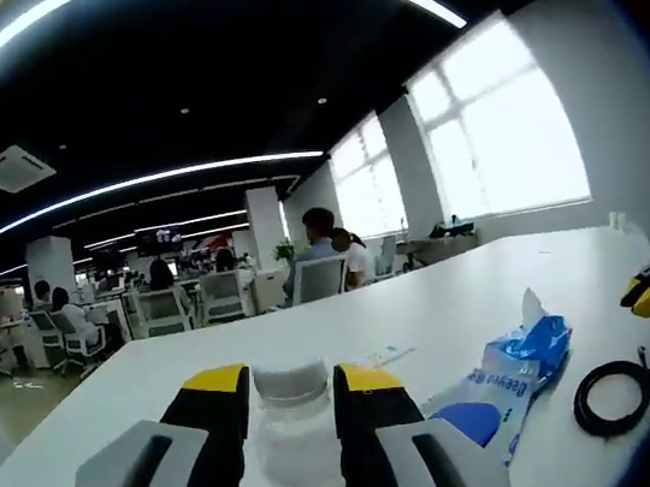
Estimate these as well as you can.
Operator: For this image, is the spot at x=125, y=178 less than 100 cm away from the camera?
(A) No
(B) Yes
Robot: A
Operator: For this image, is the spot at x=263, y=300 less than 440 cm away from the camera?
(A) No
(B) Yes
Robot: B
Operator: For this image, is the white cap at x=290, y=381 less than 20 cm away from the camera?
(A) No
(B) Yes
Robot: B
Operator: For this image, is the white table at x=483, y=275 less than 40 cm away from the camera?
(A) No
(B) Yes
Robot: A
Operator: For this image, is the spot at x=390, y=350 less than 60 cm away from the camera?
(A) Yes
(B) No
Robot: A
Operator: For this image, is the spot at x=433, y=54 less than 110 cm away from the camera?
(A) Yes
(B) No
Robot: B
